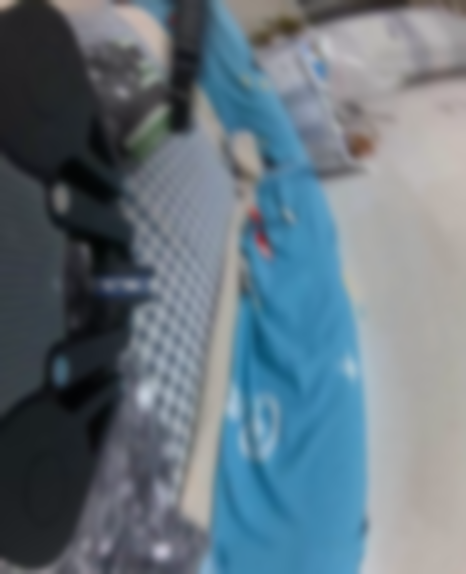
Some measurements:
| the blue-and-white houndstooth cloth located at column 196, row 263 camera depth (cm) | 38.8 |
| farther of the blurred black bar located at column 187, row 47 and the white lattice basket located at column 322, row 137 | white lattice basket |
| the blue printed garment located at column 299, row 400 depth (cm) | 31.5 |
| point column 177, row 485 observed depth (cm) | 23.5 |
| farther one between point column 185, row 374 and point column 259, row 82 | point column 259, row 82 |
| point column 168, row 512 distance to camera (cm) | 18.1 |
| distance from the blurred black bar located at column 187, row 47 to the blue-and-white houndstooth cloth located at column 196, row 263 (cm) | 29.1 |
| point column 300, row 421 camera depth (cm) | 29.5 |
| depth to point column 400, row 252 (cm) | 50.5 |
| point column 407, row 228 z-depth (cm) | 53.2 |
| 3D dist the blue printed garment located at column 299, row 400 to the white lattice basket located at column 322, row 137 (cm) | 67.4 |
